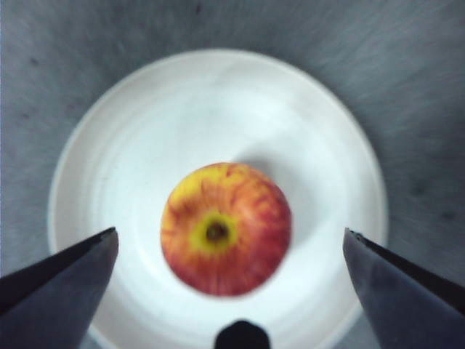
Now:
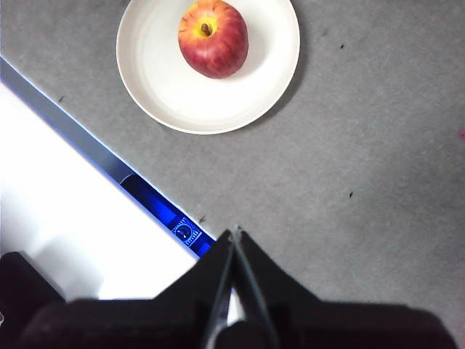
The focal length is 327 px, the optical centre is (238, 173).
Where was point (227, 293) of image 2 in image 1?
on the gripper
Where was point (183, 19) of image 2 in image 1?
[171, 211]
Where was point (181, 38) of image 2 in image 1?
[167, 247]
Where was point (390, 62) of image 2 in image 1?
out of view
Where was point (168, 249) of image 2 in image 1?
out of view
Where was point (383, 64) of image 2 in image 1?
out of view
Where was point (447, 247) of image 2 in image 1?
out of view
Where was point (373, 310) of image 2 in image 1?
on the gripper
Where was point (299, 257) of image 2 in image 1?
out of view
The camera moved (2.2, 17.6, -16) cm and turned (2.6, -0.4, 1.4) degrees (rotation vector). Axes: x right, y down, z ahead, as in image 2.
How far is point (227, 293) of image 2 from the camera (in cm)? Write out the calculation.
Match in image 1: it moves with the camera, so can't triangulate
Estimated depth ~ 10.4 cm
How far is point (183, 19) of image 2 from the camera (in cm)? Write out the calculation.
Match in image 1: (171, 211)
Lens distortion: small
Corrected for the turn = (171, 211) rotated by (-2.6, 0.4, -1.4) degrees = (174, 228)
Disparity in y = 228 - 19 = 209 px
Pixels from centre = 228 - 173 = 55 px
Depth = (focal length * move down - pixels from centre * move ahead) / disparity = (327 * 17.6 - 55 * (-16)) / 209 = (5755.2 - (-880)) / 209 = 6635.2 / 209 = 31.7 cm
